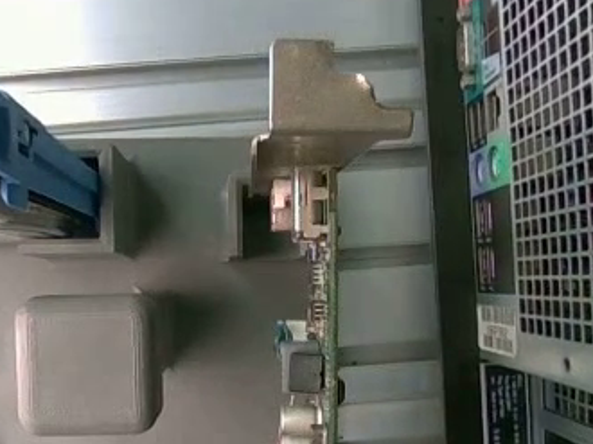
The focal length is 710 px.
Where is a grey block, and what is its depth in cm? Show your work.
Pixel: (90, 358)
Opposite edges: (17, 364), (162, 364)
Size in the image = 162 - 17 = 145 px
Actual size ≈ 3.0 cm
Depth = focal length · actual size / size in the image = 710 · 3.0 / 145 = 14.7 cm
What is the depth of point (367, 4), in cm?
28.3
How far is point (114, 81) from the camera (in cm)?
28.5
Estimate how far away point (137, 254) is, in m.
0.28
